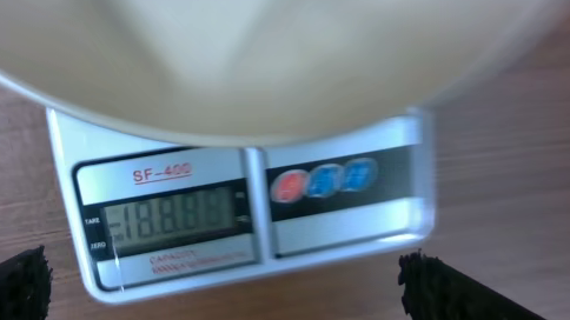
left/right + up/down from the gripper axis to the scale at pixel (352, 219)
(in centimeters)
right by 5.1 cm, then down by 3.1 cm

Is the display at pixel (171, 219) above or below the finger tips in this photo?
above

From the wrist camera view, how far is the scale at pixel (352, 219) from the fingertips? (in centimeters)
approx 8.5 cm

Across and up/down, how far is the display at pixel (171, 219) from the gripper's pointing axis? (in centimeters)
left by 2.5 cm, then down by 2.4 cm

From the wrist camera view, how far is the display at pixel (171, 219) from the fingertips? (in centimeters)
approx 6.2 cm

